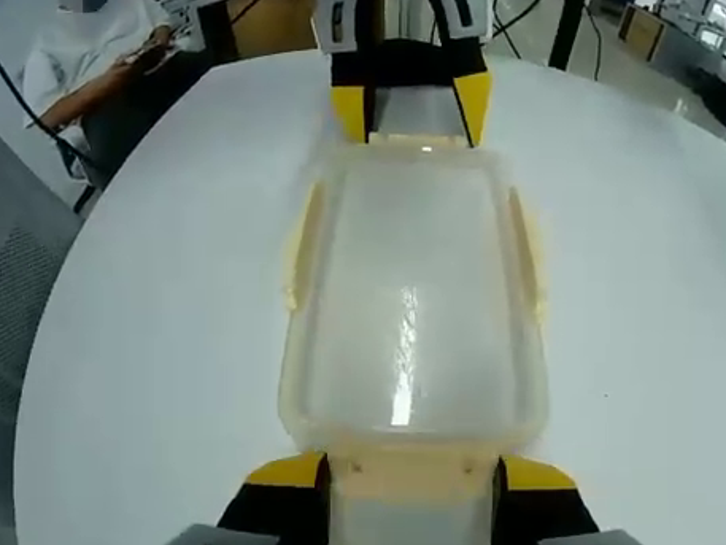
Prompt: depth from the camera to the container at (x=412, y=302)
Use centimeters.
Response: Somewhere near 15.1 cm.

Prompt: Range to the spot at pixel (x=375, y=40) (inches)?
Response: 7.1 in or so.

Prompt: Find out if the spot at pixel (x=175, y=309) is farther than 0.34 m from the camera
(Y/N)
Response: N

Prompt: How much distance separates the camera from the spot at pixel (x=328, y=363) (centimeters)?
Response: I'd say 14.0 cm.

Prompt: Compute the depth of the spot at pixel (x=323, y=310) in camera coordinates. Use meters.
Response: Approximately 0.154 m.

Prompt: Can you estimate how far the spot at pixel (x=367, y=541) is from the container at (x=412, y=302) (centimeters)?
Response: Around 10.6 cm.

